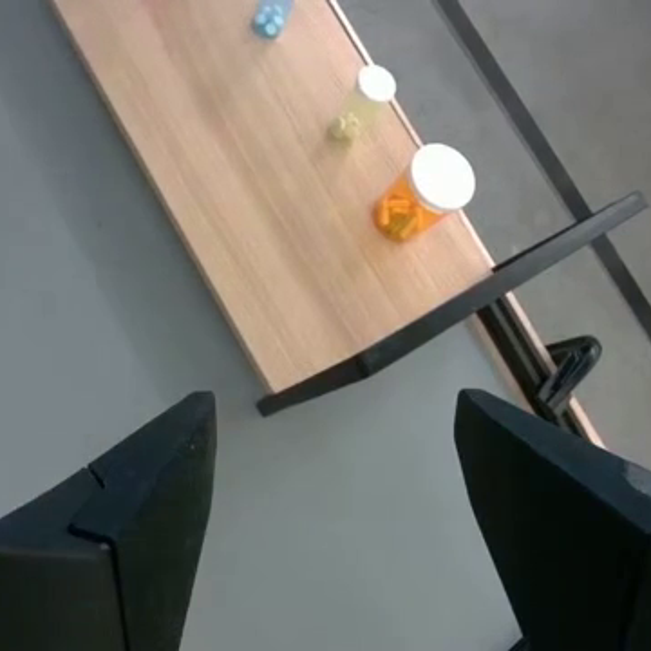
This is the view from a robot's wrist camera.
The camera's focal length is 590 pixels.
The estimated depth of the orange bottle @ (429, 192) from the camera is 37 cm.
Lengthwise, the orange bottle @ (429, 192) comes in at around 7 cm.
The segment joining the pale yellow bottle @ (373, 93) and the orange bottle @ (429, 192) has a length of 7 cm.
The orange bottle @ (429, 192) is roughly 4 cm across.
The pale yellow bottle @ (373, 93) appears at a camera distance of 37 cm.
